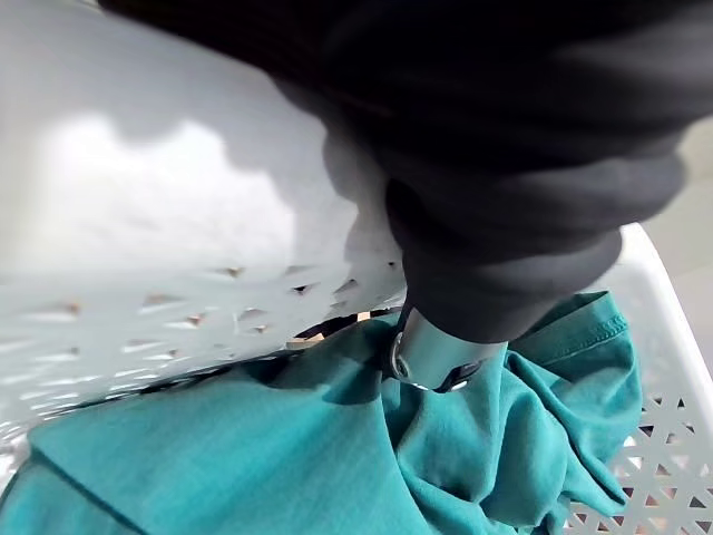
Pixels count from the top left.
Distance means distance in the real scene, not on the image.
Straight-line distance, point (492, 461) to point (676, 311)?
It's about 11.5 cm.

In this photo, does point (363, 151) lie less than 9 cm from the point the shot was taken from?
Yes

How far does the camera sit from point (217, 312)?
Close to 6.5 cm.

